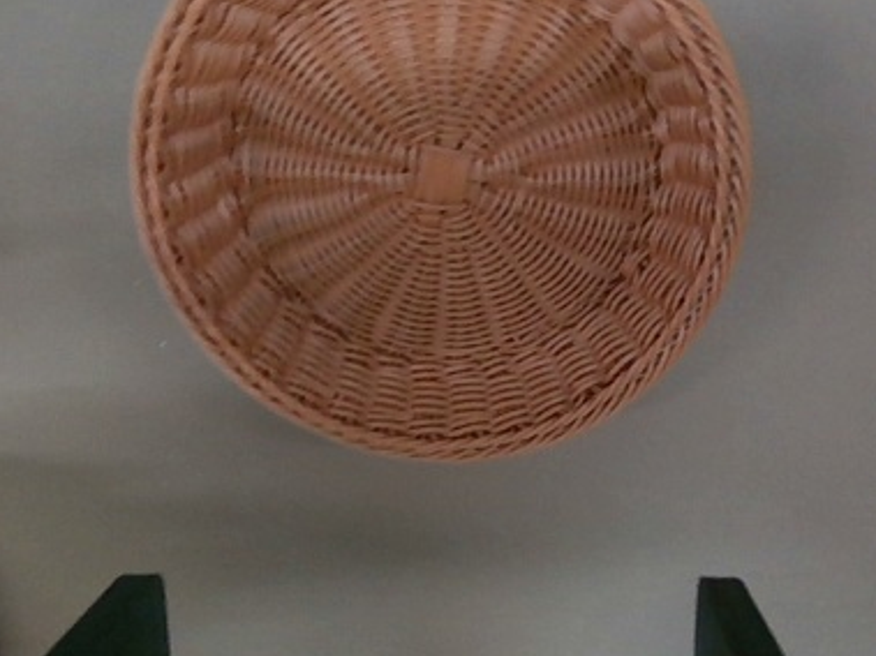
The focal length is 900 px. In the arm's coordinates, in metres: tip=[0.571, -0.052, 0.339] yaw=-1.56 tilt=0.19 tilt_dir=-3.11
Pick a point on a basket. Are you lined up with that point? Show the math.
Basket: at (444, 153)
Going straight down, the gripper lands at: (474, 184)
Error right in the image ≈ -0.016 m
Error up in the image ≈ 0.016 m
Image right, in the arm's axes = (cos(yaw), sin(yaw)) = (cos(-1.56), sin(-1.56)) = (0.011, -1.000)
Image up, in the arm's axes = (-sin(yaw), cos(yaw)) = (1.000, 0.011)
Move = error right × image right + error up × image up = -0.016 × (0.011, -1.000) + 0.016 × (1.000, 0.011) = (0.016, 0.016) m
New position = tip + move = (0.571, -0.052) + (0.016, 0.016) = (0.587, -0.036) m
Length of the move = √(0.016² + 0.016²) = 0.023 m
Lined up (within 0.02 m)? 0.023 ≥ 0.02, so no
